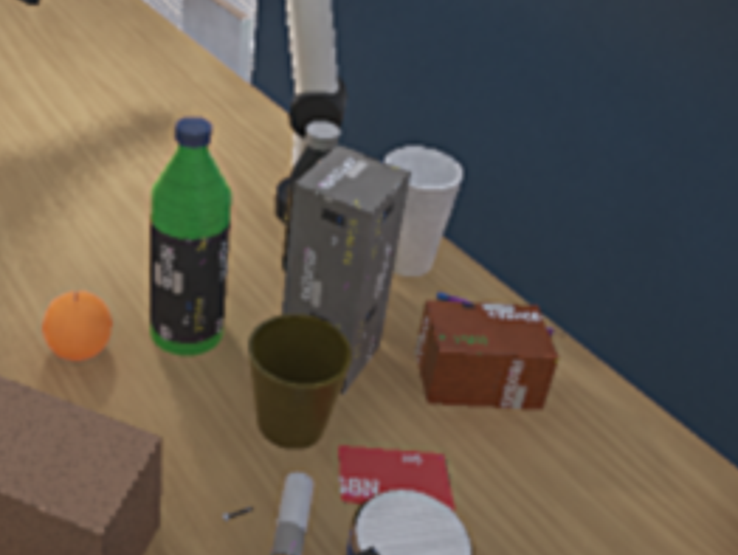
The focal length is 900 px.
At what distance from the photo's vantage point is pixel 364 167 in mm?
738

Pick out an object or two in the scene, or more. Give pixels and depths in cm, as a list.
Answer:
- box [485,356]: 78.5 cm
- bottle [190,246]: 73.5 cm

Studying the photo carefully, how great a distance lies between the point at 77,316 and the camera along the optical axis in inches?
29.61

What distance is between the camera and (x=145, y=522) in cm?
63.6

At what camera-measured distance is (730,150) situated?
112.9cm

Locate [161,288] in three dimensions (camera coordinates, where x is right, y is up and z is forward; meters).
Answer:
(-0.180, -0.010, 0.770)

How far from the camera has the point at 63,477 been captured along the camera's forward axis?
579 mm

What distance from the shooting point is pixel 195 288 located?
76.5 centimetres

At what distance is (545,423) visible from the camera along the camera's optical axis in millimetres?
820

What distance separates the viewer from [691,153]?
3.838ft
